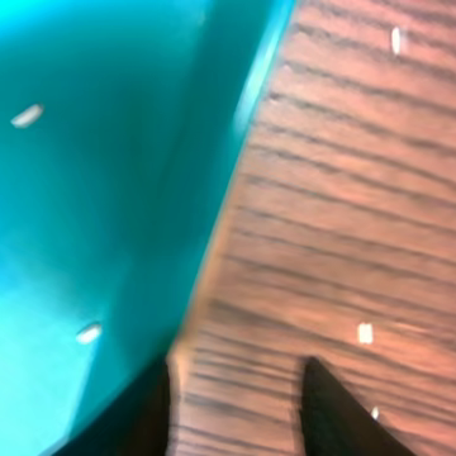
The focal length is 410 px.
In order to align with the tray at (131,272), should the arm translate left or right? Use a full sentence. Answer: To grasp the tray at (131,272), the jaws have to slide left.
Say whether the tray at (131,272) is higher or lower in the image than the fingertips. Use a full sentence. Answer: The tray at (131,272) is higher in the image.
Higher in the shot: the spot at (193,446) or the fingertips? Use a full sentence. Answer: The fingertips are higher in the shot.
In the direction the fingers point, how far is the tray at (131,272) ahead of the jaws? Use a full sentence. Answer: Measured along the approach axis, the fingertips are short of the tray at (131,272) by 2 centimetres.
